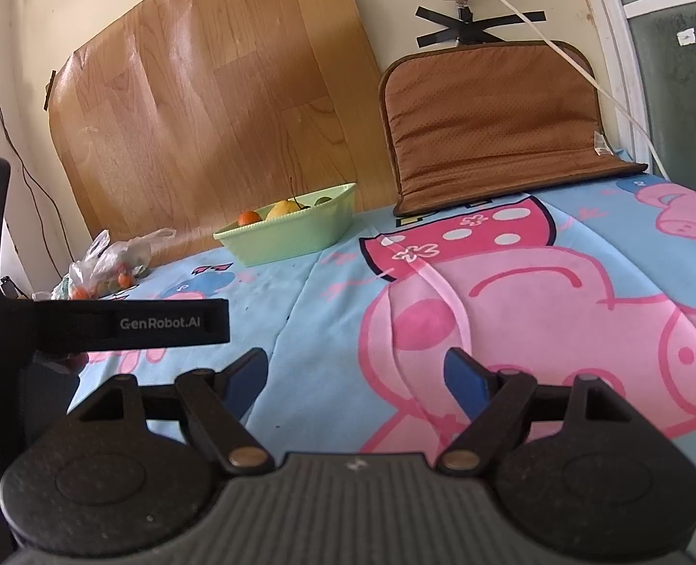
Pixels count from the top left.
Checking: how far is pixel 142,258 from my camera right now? ~62.6 cm.
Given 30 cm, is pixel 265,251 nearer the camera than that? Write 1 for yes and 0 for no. 0
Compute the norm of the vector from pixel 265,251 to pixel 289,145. ~24.6 cm.
